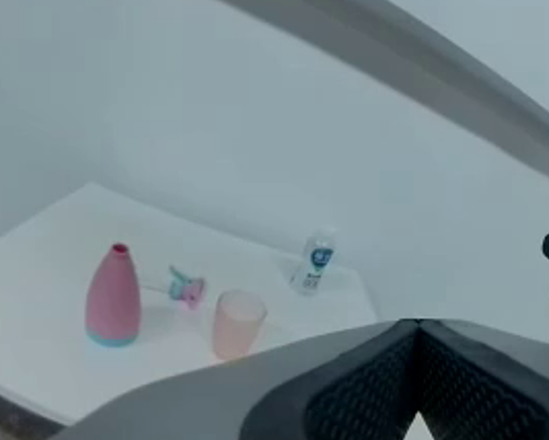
Q1. The small bottle at (317, 260) from the translucent orange cup at (239, 321), distance in centimeters? Tell me briefly.
A1. approx 30.1 centimeters

Q2. Point (307, 202) from point (395, 68), distance in centimeters? Tell me briefly.
A2. approx 47.7 centimeters

Q3. Point (547, 323) from point (486, 128), distance in centimeters? Tell me briefly.
A3. approx 111.1 centimeters

Q4. Point (165, 89) from point (492, 350), distance in centimeters? Tell me briefly.
A4. approx 94.8 centimeters

Q5. Depth-wise, which is further back, the translucent orange cup at (239, 321) or the small bottle at (317, 260)? Tell me briefly.
A5. The small bottle is farther.

Q6. does the camera sit more than 200 centimeters from point (527, 330)
Return a boolean.
A6. false

Q7. what is distance of point (307, 202) to the camera
Give it in centimeters. Tell me briefly.
A7. Its depth is about 94.2 centimeters.

Q8. Is it point (395, 68) or point (547, 323) that's farther from the camera? Tell me briefly.
A8. Looks like point (547, 323).

